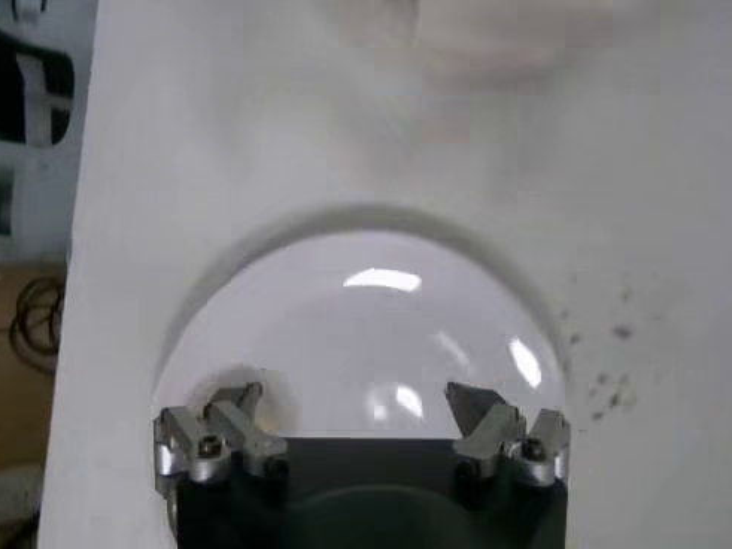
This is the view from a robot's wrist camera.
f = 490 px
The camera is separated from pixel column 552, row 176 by 40.5 centimeters.
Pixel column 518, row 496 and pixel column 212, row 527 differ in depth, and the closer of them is pixel column 212, row 527.
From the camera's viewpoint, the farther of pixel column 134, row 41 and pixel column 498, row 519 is pixel column 134, row 41.
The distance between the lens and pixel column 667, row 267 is 41.4 centimeters.
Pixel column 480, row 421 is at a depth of 18.2 centimeters.
